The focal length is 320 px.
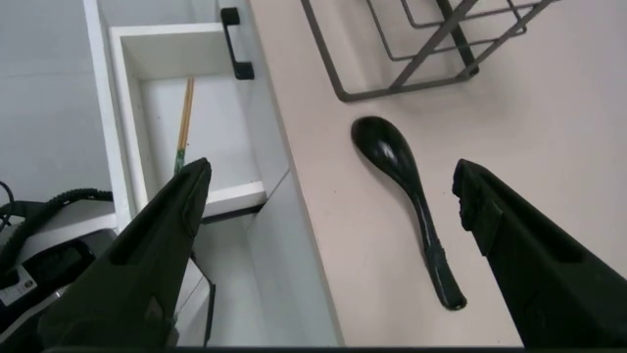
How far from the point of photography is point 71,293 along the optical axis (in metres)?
0.068

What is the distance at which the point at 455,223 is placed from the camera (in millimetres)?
269

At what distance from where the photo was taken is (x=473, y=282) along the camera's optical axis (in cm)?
25.9

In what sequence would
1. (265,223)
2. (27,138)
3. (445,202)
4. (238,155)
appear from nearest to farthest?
(445,202)
(265,223)
(238,155)
(27,138)

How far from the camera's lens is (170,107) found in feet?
2.109

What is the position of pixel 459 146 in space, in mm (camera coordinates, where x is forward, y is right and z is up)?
(294, 140, 29)

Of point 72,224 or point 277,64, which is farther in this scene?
point 72,224

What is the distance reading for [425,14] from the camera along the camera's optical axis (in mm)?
320

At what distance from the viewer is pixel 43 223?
2.144ft

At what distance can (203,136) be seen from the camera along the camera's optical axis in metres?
0.643

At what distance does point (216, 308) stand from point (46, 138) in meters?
0.677

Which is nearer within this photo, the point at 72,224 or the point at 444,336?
the point at 444,336

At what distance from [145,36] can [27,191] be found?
645 mm

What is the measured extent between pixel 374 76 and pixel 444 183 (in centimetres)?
11.2

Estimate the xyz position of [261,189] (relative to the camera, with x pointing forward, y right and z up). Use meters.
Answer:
(0.508, -0.078, -0.020)

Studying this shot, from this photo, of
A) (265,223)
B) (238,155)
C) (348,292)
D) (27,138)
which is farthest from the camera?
(27,138)

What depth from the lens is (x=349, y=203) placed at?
246mm

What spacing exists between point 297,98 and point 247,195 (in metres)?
0.278

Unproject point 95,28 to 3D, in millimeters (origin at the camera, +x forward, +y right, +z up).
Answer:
(476, -324, 225)

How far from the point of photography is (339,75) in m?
0.269

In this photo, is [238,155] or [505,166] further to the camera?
[238,155]

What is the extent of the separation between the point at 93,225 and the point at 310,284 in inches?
22.53

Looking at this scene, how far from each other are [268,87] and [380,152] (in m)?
0.109
